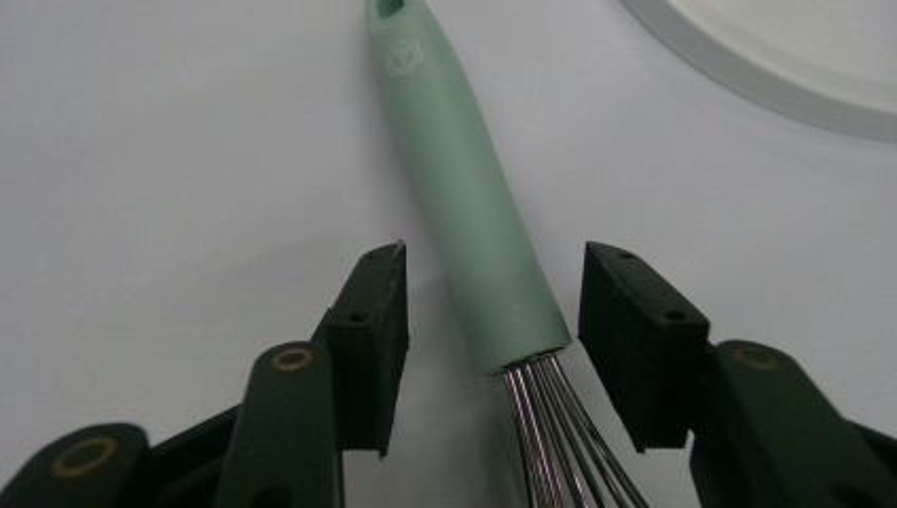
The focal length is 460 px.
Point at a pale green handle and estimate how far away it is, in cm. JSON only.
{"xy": [513, 320], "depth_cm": 9.9}
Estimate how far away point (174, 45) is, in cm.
14.7
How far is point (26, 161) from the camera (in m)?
0.134
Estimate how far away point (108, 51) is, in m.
0.146
